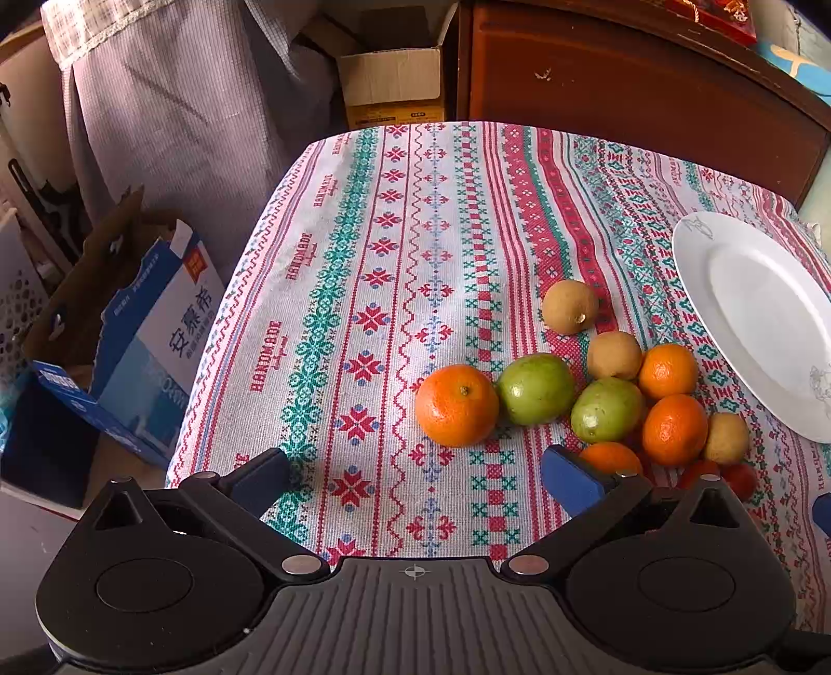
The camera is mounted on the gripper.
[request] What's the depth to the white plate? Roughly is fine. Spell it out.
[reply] twenty centimetres
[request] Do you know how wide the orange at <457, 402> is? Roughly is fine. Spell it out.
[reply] three centimetres
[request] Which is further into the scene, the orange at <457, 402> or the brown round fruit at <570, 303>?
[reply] the brown round fruit
